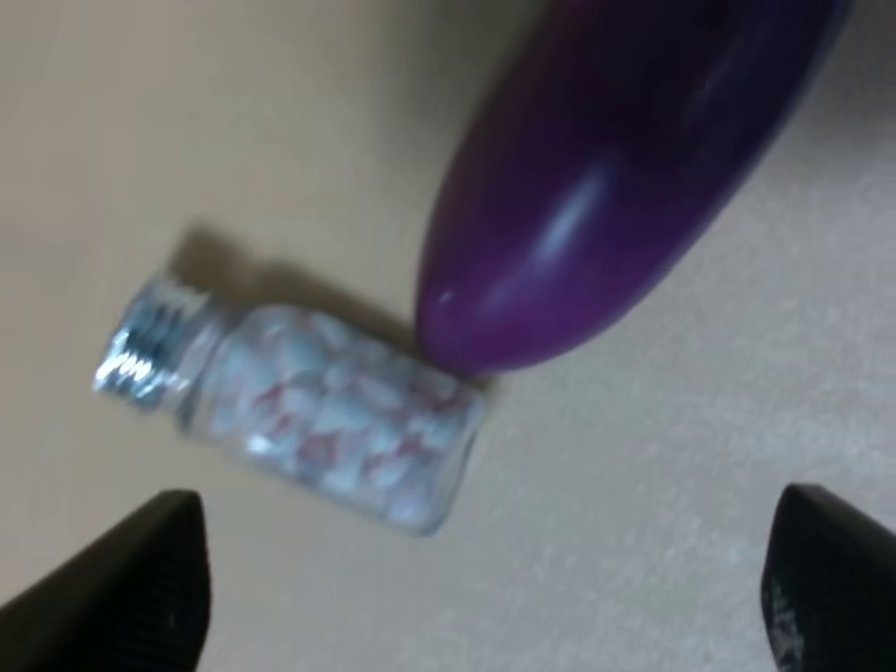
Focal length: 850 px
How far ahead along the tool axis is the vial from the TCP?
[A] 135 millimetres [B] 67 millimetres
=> [B] 67 millimetres
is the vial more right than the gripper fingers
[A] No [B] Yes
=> [A] No
